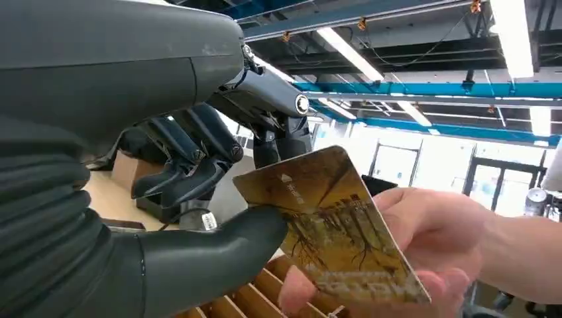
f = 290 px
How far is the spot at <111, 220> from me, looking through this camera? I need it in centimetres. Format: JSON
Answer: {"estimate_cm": 65.2}
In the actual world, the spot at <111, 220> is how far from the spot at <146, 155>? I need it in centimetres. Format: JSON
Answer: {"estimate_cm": 42.5}
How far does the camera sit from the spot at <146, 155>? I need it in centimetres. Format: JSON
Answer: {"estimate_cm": 103.6}
